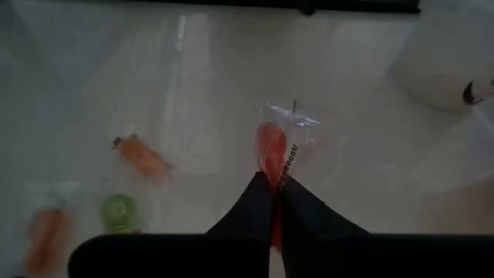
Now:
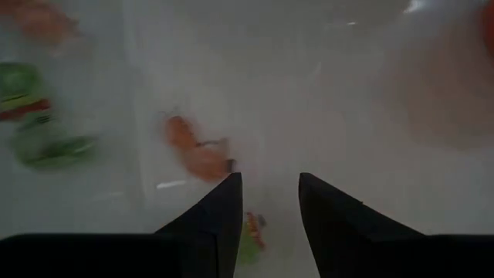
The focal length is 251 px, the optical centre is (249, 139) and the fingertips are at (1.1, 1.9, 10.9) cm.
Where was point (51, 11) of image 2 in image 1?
[158, 158]
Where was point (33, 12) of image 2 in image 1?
[148, 160]
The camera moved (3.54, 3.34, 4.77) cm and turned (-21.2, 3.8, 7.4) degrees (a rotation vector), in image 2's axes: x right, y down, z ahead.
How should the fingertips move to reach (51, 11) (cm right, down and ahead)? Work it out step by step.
Same point in image 1: (158, 158)
Lens distortion: small
Corrected for the turn = (158, 158) rotated by (21.2, -3.8, -7.4) degrees = (132, 76)
Disparity in x = 132 - 51 = 81 px
Pixels from centre = 132 - 249 = -117 px
Depth = (focal length × move right - pixels from centre × move ahead) / disparity = (251 × 3.54 - (-117) × 4.77) / 81 = (888.54 - (-558.09)) / 81 = 1446.63 / 81 = 17.9 cm
Right of the camera ≈ -14.3 cm
Down from the camera ≈ -9.2 cm
Offset = (right, down, depth) - fingertips = (-14.3, -9.2, 17.9) - (1.1, 1.9, 10.9) = (-15.4, -11.1, 7.0) cm
Would closing now pinch that exact spot? no
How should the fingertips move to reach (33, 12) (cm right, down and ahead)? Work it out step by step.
Same point in image 1: (148, 160)
Lens distortion: small
Corrected for the turn = (148, 160) rotated by (21.2, -3.8, -7.4) degrees = (122, 80)
Disparity in x = 122 - 33 = 89 px
Pixels from centre = 122 - 249 = -127 px
Depth = (focal length × move right - pixels from centre × move ahead) / disparity = (251 × 3.54 - (-127) × 4.77) / 89 = (888.54 - (-605.79)) / 89 = 1494.33 / 89 = 16.8 cm
Right of the camera ≈ -14.6 cm
Down from the camera ≈ -8.5 cm
Offset = (right, down, depth) - fingertips = (-14.6, -8.5, 16.8) - (1.1, 1.9, 10.9) = (-15.7, -10.4, 5.9) cm
Would closing now pinch that exact spot? no
